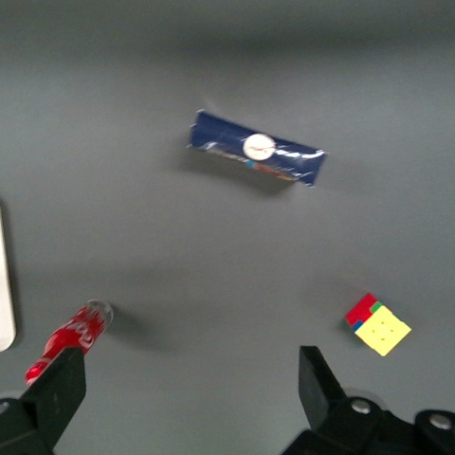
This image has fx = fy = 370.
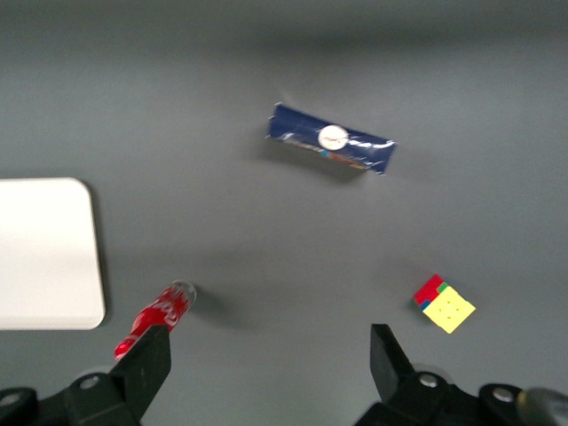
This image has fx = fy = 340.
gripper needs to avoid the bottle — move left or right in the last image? right
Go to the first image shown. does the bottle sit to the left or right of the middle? left
